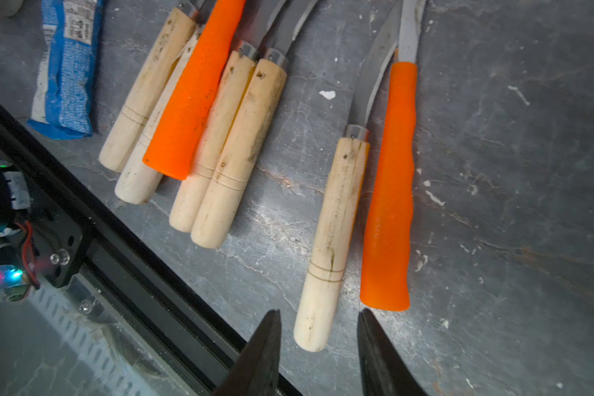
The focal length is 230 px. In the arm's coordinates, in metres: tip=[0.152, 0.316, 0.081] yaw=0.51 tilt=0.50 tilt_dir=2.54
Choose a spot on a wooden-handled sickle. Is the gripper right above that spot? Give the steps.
Wooden-handled sickle: pixel (331, 228)
Spot straight below the gripper: (340, 275)
Gap right in the picture ≈ -0.005 m
Gap up in the picture ≈ 0.028 m
Picture right, in the arm's axes = (cos(yaw), sin(yaw)) = (cos(0.51), sin(0.51)) = (0.873, 0.488)
Picture up, in the arm's axes = (-sin(yaw), cos(yaw)) = (-0.488, 0.873)
Move = gap right * picture right + gap up * picture up = -0.005 * (0.873, 0.488) + 0.028 * (-0.488, 0.873) = (-0.018, 0.022) m
Goal = tip + move = (0.152, 0.316) + (-0.018, 0.022) = (0.134, 0.338) m
Distance to move = sqrt((-0.018)^2 + 0.022^2) = 0.028 m
Lined up (within 0.02 m)? 0.028 >= 0.02, so no
